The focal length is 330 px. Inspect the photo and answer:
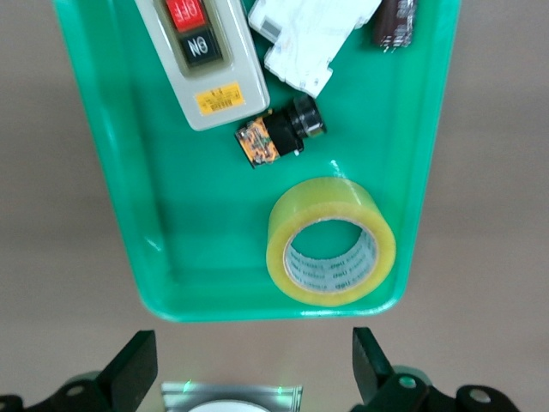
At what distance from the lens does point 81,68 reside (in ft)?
0.750

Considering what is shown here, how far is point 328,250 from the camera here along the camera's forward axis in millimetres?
342

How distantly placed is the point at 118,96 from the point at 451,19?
0.796 feet

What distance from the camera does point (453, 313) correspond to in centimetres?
39.0

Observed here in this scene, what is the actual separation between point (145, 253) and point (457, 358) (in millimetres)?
407

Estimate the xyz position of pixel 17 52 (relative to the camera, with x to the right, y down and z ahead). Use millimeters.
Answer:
(-197, -119, 250)

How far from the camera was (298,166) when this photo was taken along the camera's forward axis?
29.8cm

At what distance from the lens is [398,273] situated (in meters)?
0.324

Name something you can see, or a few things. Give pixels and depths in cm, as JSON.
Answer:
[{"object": "tape", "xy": [332, 242], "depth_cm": 33.8}]

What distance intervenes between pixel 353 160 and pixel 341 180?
0.067 ft

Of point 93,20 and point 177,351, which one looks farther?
point 177,351

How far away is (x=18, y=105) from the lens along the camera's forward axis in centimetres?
26.9

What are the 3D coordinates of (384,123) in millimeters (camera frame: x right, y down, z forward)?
(90, -73, 279)

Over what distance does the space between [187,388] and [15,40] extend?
0.430 m

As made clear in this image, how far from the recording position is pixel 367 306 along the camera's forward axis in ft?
1.132

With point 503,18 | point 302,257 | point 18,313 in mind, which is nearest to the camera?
point 503,18

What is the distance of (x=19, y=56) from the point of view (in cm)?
25.2

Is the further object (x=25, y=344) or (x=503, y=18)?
(x=25, y=344)
